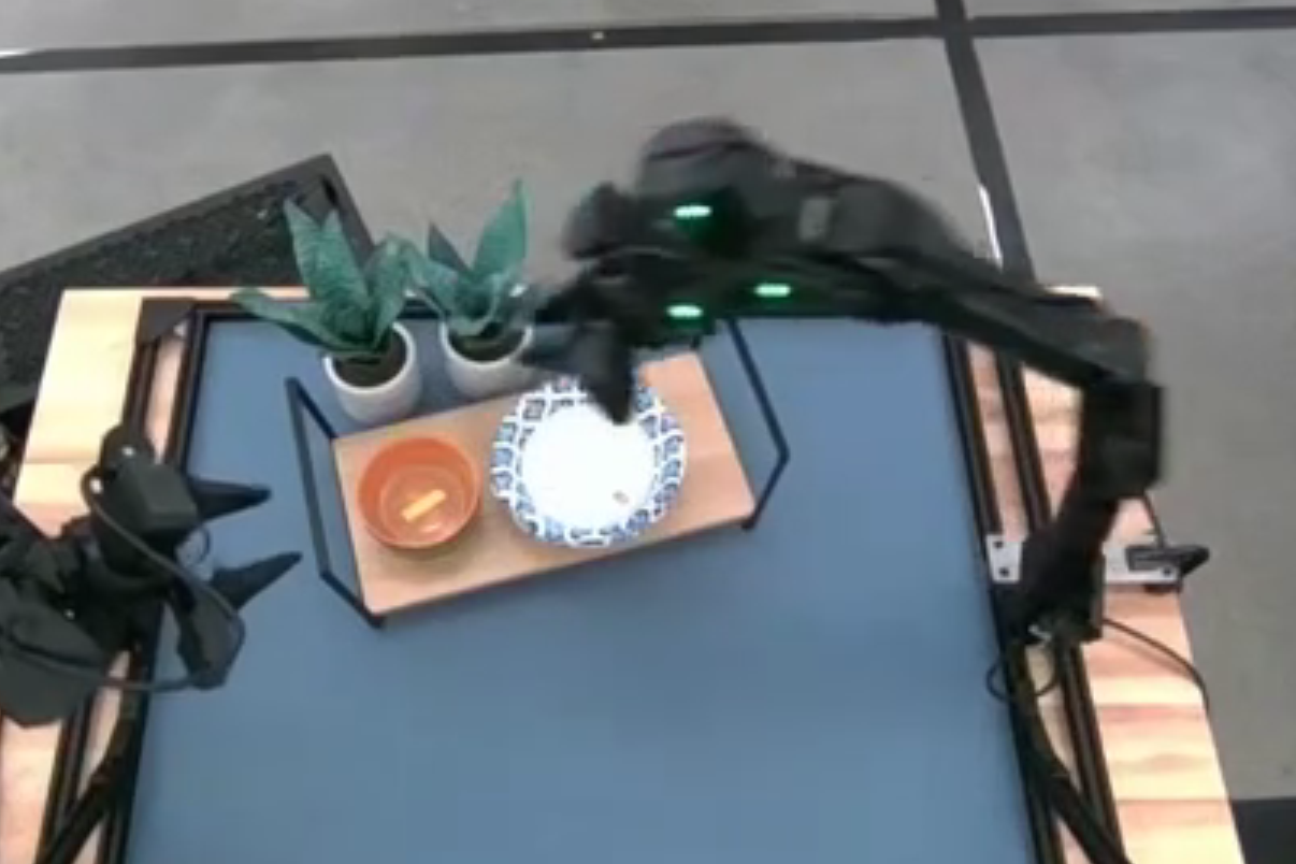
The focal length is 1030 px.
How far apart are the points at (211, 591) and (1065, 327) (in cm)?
55.2
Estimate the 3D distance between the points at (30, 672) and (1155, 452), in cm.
69.8
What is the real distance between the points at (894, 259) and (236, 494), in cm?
45.3
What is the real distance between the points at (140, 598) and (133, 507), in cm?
7.3
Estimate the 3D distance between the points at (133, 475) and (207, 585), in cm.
8.8
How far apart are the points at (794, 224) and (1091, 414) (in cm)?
24.1
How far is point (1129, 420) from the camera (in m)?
0.651
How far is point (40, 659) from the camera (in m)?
0.535
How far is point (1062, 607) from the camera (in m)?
0.905
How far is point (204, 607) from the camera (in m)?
0.625
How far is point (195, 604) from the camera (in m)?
0.624
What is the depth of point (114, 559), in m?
0.611
